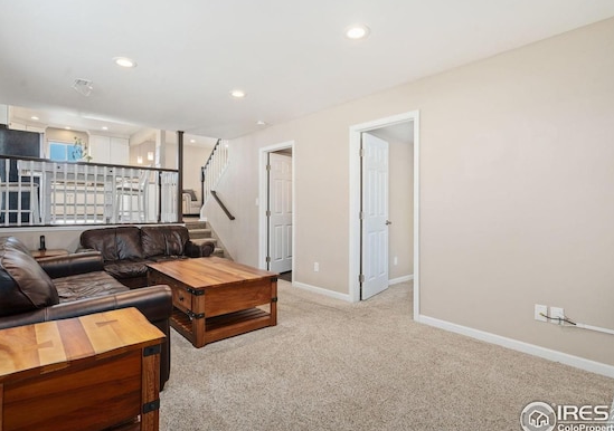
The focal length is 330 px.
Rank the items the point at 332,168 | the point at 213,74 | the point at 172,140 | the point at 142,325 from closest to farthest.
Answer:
the point at 142,325
the point at 213,74
the point at 332,168
the point at 172,140

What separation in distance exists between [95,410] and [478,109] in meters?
3.18

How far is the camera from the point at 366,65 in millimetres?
2876

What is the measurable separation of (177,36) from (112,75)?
1.13 m

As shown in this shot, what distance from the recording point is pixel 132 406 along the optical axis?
4.22 feet

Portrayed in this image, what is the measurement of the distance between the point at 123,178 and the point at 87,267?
2184mm

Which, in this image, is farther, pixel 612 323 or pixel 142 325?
pixel 612 323

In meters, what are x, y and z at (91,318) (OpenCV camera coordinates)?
(-0.99, 0.48, 1.46)

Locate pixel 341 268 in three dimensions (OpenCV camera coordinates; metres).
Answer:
(0.41, 0.65, 3.95)

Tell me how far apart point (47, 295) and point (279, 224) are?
388 centimetres

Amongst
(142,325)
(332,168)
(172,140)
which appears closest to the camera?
(142,325)

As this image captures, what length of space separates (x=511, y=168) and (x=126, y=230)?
440cm

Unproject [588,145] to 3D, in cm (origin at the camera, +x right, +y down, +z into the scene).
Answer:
(190, -47, 226)

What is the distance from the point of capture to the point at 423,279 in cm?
315

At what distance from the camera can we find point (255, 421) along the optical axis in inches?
64.3

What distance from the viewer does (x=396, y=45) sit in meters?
2.53

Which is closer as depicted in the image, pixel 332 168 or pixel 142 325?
pixel 142 325

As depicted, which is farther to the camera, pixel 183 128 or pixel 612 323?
pixel 183 128

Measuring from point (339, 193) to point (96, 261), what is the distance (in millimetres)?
2685

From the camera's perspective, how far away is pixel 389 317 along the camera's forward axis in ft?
10.8

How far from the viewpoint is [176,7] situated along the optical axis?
2061mm

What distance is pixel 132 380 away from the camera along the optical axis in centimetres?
128

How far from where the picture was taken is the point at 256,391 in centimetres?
191
